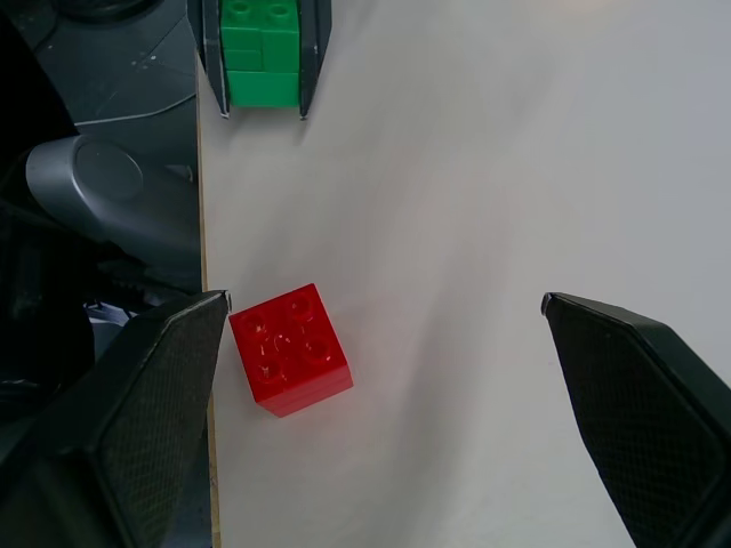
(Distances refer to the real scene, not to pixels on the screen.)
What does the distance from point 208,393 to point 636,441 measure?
0.242 feet

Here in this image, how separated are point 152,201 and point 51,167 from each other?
3.02 inches

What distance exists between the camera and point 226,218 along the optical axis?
0.726 feet

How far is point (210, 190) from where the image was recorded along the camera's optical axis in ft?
0.750

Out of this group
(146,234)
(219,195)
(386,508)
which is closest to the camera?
(386,508)

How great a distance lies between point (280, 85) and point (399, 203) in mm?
77

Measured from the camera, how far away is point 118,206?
1.210 feet

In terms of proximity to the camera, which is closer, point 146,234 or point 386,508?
point 386,508

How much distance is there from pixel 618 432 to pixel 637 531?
1.4 centimetres

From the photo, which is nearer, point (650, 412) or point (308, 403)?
point (650, 412)

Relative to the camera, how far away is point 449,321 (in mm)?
193

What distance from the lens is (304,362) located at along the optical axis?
148 mm

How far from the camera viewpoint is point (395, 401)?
0.178 meters

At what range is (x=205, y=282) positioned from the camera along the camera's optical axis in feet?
0.680

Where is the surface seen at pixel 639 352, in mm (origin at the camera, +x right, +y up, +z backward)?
(43, -12, -68)

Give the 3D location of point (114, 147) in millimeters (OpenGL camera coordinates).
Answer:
(-211, 109, -387)

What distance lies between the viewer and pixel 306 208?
22.3 centimetres

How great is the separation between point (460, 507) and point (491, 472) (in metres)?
0.017

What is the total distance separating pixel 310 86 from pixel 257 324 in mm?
117

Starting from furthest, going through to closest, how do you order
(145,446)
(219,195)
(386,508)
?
(219,195) > (386,508) > (145,446)

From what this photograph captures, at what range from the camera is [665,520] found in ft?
0.203

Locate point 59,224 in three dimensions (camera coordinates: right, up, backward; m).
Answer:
(-0.240, 0.040, -0.358)

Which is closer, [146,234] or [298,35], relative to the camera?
[298,35]
